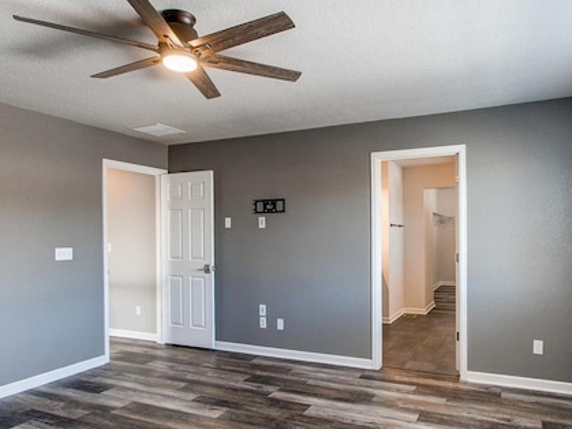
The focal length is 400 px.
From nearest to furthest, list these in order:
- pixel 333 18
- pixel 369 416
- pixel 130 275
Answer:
pixel 333 18 < pixel 369 416 < pixel 130 275

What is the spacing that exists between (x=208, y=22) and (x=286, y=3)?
1.56 feet

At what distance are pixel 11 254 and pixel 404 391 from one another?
363 centimetres

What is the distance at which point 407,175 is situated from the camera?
21.9 ft

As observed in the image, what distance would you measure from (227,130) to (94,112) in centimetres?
124

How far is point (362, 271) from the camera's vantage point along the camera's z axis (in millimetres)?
3976

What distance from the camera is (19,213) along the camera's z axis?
12.7ft

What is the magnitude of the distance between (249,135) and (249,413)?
2972mm

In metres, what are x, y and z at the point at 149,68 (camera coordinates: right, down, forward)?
(-0.91, -0.99, 2.90)

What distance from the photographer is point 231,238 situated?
482 centimetres

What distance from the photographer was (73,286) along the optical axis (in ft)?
13.8

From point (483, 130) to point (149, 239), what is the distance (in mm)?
4201

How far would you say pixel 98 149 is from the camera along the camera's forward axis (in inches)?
177

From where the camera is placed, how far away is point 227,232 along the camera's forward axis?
4849mm

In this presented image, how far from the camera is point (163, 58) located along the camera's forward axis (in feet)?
7.14

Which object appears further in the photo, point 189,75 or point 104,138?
point 104,138

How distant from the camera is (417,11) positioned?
2.04 m

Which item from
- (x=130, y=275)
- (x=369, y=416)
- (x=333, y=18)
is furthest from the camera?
(x=130, y=275)

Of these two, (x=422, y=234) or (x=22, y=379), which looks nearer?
(x=22, y=379)

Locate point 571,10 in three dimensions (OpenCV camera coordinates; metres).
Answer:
(1.47, -1.05, 1.91)

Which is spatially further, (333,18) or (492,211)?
(492,211)

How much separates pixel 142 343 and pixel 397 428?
3.69 metres

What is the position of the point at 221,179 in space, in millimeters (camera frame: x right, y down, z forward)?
(-738, -407, 4905)
